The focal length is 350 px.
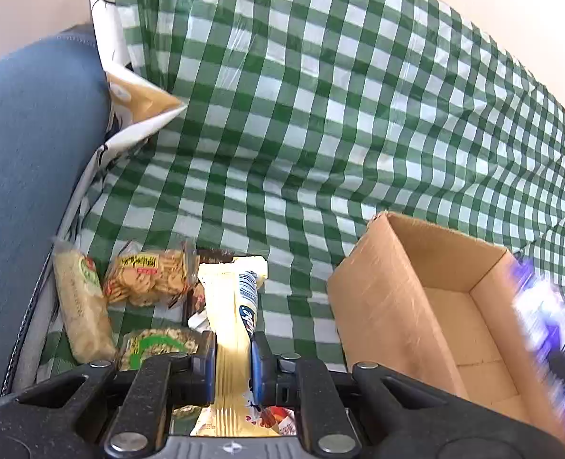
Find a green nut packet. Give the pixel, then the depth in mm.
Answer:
(159, 343), 271 mm

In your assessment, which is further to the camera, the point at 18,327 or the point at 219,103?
the point at 219,103

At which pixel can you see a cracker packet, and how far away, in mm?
[150,279], 301 mm

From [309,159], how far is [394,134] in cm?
17.3

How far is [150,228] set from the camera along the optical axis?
1.294 feet

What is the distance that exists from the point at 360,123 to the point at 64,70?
450 millimetres

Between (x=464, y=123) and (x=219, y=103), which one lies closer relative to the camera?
(x=219, y=103)

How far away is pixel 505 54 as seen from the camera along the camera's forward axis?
60.0 centimetres

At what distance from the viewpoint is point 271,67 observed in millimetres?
472

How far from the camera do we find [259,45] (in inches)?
17.87

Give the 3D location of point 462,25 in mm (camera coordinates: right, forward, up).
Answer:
(371, 550, 407)

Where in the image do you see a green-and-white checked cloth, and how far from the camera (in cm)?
(339, 104), 54.5 cm

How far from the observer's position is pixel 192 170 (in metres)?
0.530

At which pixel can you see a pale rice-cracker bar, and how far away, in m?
[80, 308], 0.245 m

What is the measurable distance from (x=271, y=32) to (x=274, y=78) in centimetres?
7.3

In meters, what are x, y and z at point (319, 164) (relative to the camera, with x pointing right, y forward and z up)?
(0.061, 0.565, 0.105)

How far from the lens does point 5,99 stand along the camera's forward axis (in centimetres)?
22.6

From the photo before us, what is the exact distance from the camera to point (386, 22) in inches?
20.14

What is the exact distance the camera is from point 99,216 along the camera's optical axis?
0.369 metres

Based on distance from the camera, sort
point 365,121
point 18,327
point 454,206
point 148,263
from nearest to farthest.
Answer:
1. point 18,327
2. point 148,263
3. point 365,121
4. point 454,206

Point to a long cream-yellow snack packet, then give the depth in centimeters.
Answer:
(226,303), 14.5 centimeters

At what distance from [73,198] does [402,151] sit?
1.759 ft
